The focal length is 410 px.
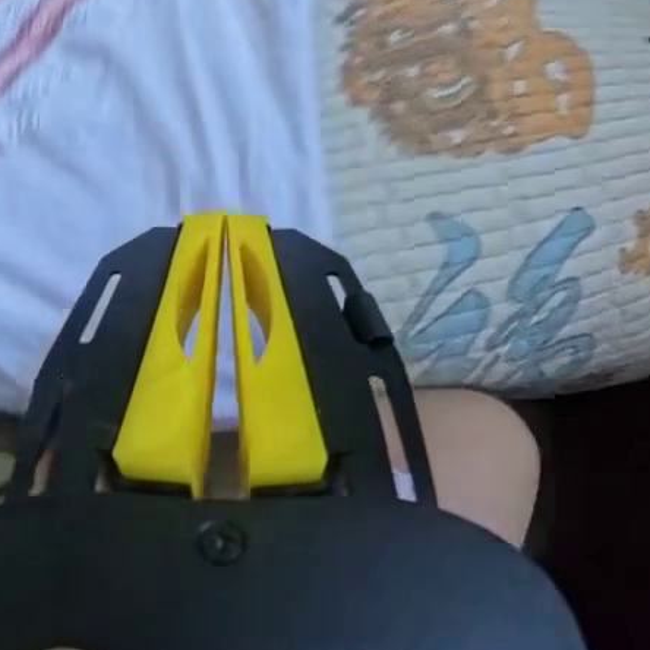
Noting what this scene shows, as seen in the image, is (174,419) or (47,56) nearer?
(174,419)

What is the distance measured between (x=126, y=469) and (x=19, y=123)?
350 millimetres

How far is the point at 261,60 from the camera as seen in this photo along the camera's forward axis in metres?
0.257

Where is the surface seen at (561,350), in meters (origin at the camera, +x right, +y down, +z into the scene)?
(0.170, 0.025, 0.281)

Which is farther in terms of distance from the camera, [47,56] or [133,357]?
[47,56]

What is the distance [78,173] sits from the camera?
0.830ft

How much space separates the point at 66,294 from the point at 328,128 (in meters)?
0.221

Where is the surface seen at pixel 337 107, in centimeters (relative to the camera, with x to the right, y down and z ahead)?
(1.4, -14.6, 25.8)

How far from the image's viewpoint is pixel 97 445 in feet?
0.197

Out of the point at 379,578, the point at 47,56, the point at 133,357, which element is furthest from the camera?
the point at 47,56

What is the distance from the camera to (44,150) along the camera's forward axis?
0.253 m

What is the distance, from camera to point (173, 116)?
0.254 m

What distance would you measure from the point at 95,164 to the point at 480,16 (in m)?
0.324

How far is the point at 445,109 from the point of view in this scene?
0.256 m

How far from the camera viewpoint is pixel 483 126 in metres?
0.256

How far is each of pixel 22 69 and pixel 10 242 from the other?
0.563 ft

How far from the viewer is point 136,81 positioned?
9.98 inches

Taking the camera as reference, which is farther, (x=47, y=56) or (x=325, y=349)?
(x=47, y=56)

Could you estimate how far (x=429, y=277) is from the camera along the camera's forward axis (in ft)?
0.830

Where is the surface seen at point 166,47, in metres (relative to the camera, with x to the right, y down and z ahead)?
(-0.118, -0.215, 0.255)

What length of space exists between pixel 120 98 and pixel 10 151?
113 millimetres

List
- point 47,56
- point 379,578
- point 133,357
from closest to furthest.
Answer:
point 379,578 → point 133,357 → point 47,56

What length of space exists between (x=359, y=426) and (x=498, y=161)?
0.246 m
